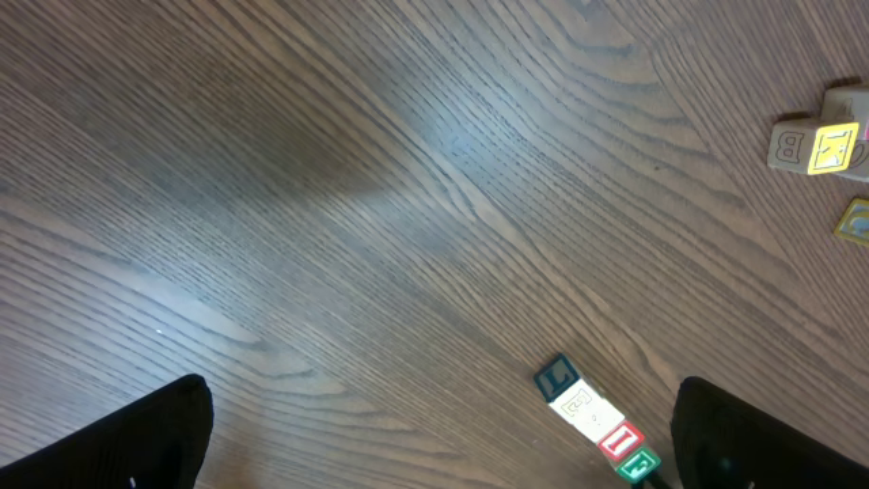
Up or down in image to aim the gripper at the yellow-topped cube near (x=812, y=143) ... Up.
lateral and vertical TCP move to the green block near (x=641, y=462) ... 16 centimeters right, then 24 centimeters down.
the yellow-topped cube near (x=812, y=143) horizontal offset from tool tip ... 23 centimeters right.
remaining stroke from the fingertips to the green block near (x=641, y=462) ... 17 centimeters.
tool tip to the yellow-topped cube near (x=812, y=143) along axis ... 20 centimeters.
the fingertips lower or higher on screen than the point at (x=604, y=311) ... Lower.
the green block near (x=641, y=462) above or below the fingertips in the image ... Below.
